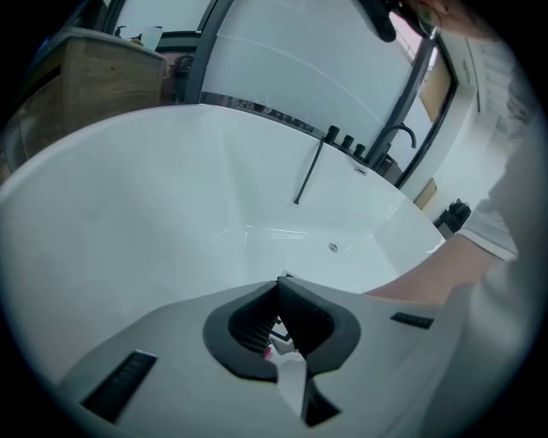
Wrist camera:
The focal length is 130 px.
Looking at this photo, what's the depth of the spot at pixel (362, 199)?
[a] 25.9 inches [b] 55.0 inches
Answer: a
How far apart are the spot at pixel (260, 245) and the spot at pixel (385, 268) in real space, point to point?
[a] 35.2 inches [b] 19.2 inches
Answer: a
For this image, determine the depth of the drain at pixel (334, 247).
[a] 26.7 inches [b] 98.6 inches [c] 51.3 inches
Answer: a
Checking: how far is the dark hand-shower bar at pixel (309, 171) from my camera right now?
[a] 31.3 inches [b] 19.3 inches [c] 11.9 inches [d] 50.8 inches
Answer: b
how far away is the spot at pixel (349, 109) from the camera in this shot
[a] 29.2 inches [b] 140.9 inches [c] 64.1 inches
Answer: a
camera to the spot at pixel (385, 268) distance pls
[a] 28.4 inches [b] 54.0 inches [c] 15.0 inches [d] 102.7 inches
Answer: a
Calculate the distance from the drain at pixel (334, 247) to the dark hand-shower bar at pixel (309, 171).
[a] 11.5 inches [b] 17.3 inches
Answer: b
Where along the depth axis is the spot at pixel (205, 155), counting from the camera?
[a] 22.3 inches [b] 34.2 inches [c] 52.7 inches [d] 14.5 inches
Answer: d
